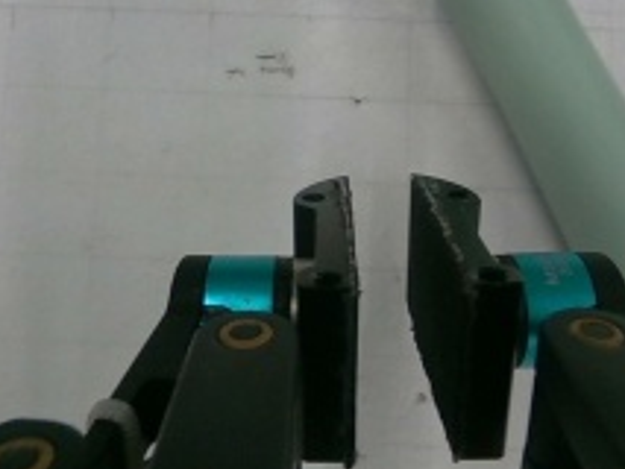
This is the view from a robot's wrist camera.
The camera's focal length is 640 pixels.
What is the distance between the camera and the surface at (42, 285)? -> 5.8 inches
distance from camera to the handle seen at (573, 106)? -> 5.4 inches
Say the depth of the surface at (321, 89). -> 5.8 inches
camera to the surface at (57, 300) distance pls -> 5.8 inches
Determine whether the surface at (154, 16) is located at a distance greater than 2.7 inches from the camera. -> Yes
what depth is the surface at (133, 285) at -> 5.8 inches
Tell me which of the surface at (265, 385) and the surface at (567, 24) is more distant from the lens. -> The surface at (567, 24)
